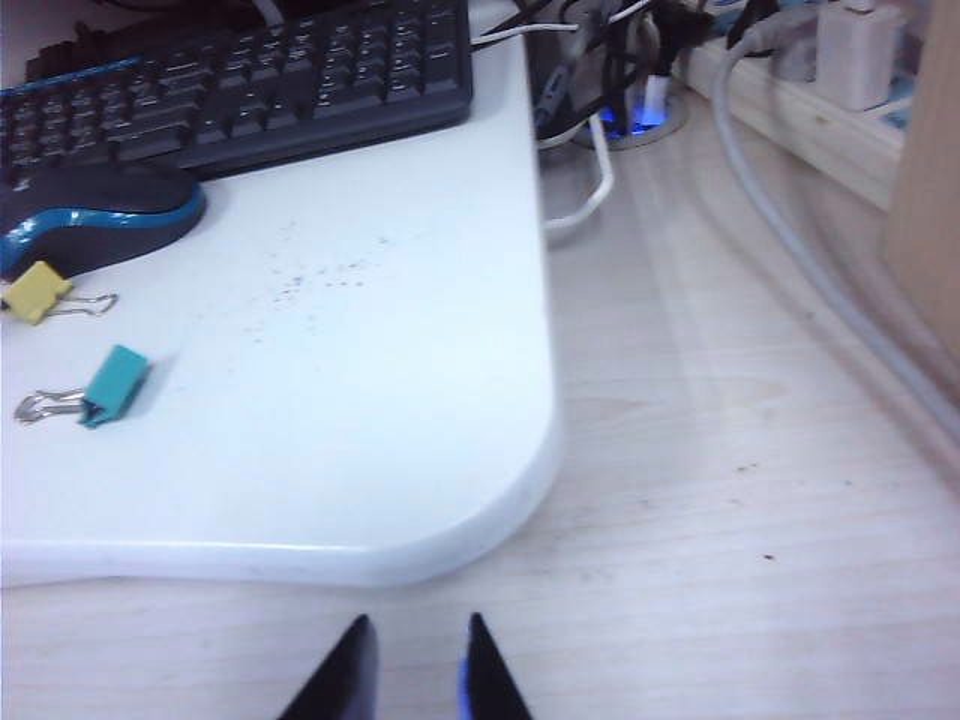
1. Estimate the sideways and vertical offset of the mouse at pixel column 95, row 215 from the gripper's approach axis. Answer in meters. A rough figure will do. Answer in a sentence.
Move 0.17 meters left and 0.02 meters down.
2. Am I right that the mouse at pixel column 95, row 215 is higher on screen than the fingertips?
Yes.
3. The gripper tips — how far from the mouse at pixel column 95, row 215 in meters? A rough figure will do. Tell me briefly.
My estimate: 0.27 meters.
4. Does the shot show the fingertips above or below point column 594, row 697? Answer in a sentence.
In the shot, the fingertips are above point column 594, row 697.
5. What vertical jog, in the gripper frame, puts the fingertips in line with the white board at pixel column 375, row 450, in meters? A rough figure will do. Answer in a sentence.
It's 0.05 meters down.
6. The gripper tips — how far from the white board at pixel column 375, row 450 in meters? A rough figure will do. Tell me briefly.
My estimate: 0.11 meters.
